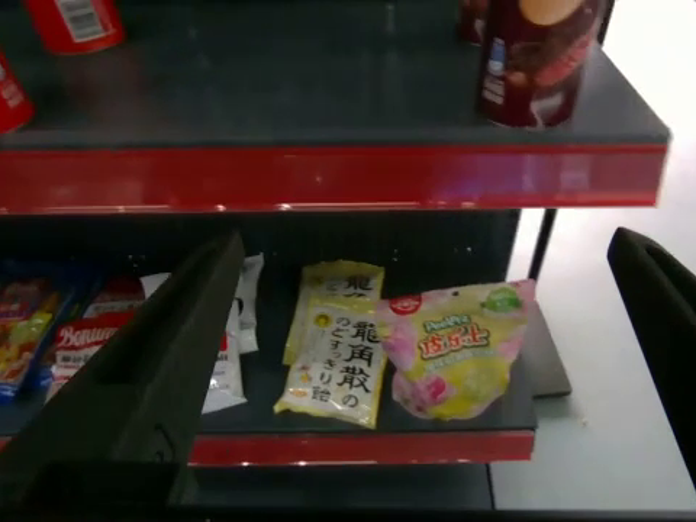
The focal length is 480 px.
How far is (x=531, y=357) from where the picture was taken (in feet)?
3.961

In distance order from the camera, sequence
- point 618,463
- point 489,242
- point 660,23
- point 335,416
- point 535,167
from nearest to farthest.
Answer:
point 535,167 < point 335,416 < point 489,242 < point 618,463 < point 660,23

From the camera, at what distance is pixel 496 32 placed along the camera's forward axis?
0.267 meters

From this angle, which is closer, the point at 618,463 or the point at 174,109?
the point at 174,109

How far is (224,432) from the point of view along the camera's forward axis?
2.035ft

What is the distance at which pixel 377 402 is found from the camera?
0.621 m

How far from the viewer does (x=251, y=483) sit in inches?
37.87

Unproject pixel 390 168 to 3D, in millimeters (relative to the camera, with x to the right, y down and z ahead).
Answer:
(28, -57, 295)

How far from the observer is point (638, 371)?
1.200 m

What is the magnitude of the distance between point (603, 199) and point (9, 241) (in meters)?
0.865

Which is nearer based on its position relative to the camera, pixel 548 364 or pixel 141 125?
pixel 141 125

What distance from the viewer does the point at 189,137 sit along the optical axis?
1.017 ft

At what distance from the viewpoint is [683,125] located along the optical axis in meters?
1.931

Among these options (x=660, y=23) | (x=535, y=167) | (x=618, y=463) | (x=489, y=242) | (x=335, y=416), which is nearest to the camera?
(x=535, y=167)

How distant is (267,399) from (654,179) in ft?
1.717

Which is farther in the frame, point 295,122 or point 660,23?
point 660,23

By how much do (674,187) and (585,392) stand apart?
101.3cm

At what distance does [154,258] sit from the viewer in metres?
0.820

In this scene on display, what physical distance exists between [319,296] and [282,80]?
0.406 meters

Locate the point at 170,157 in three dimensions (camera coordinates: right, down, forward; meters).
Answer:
(-0.107, -0.063, 0.303)

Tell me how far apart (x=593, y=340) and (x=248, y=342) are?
1015 millimetres

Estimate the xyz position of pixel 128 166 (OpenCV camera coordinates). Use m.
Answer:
(-0.134, -0.058, 0.307)

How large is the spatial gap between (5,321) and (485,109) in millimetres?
750
